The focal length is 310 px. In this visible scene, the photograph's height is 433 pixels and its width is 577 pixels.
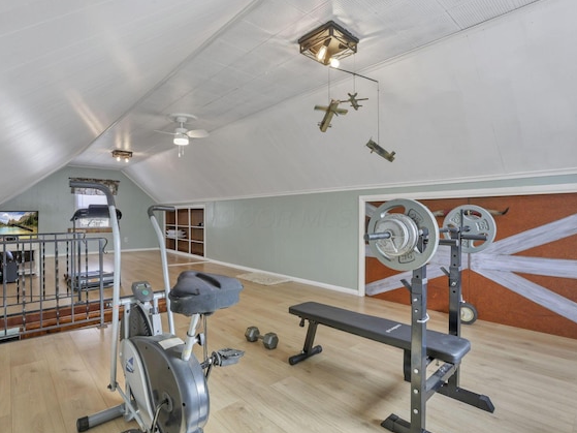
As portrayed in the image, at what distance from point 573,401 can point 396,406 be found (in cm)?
124

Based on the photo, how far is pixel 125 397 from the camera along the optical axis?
1792 mm

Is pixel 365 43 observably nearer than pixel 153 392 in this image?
No

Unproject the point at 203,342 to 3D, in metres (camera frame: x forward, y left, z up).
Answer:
(1.48, 0.41, -0.61)

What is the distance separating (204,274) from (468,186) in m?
3.70

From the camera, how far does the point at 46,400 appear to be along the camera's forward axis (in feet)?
6.88

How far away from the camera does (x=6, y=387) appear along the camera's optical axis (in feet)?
7.38

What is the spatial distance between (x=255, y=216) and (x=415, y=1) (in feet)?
17.3

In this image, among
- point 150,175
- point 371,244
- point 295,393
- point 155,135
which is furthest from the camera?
point 150,175

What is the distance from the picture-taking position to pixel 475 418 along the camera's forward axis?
1967 mm

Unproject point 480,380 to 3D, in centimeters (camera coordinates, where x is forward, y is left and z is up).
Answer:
(242, -149, -128)

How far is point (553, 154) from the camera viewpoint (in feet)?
10.4

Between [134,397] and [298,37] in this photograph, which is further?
[298,37]

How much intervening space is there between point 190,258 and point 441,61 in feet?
26.5

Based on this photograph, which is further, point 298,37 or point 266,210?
point 266,210

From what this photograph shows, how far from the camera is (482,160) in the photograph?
3585mm

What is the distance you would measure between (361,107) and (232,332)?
9.87ft

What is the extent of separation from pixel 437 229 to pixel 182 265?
24.1ft

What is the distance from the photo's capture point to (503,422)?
1932 mm

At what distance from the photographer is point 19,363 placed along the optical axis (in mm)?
2626

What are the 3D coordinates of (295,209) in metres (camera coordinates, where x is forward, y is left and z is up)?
(6.05, -0.14, 0.14)

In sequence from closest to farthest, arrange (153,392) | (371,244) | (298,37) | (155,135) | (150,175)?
(153,392) → (371,244) → (298,37) → (155,135) → (150,175)

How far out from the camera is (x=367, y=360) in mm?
2767
